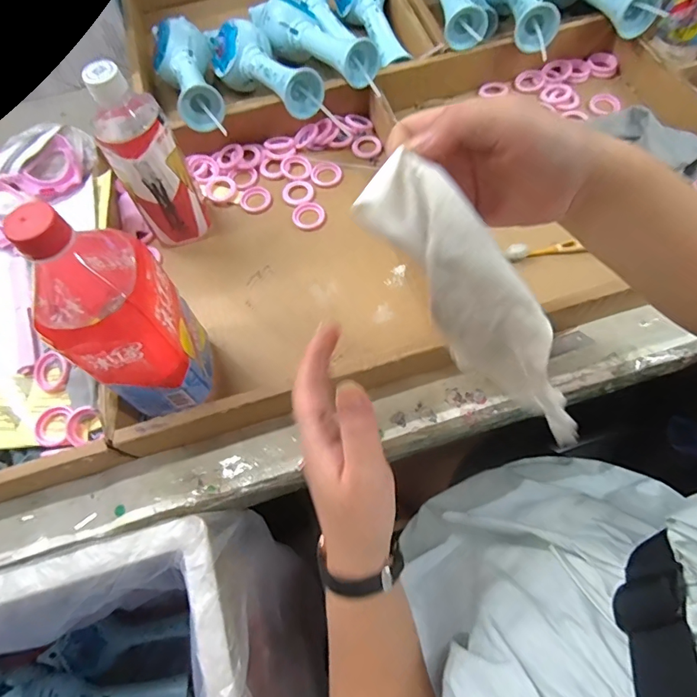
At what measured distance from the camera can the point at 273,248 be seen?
51.1 cm

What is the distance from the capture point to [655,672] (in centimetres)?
21.1

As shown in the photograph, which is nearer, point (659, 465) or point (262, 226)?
point (262, 226)

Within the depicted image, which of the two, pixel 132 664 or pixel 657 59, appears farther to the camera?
pixel 132 664

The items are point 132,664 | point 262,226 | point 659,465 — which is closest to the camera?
point 262,226

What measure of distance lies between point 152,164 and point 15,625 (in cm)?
41.1

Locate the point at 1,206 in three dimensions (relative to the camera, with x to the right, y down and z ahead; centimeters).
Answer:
(-37.3, -15.3, 48.6)

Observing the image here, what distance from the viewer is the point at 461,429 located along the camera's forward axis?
1.383 feet

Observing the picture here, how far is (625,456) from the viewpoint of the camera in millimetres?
930

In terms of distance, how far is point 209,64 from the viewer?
0.601 meters

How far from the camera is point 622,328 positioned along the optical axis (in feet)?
1.486

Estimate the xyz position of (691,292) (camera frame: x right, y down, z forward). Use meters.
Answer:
(0.223, -0.036, 0.295)

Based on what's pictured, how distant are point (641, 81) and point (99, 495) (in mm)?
776

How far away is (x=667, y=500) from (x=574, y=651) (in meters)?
0.257

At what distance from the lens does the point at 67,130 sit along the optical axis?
503 millimetres

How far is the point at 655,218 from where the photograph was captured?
0.883 feet

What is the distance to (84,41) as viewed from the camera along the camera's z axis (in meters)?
0.611

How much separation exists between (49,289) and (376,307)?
284 millimetres

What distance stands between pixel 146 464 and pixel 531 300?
0.359 metres

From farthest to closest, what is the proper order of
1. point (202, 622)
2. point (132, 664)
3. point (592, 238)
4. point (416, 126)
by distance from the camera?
point (132, 664), point (202, 622), point (592, 238), point (416, 126)

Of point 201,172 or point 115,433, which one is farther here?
point 201,172

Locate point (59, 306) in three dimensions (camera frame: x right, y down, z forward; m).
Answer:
(-0.214, -0.031, 0.335)

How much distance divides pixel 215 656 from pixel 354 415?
0.235m
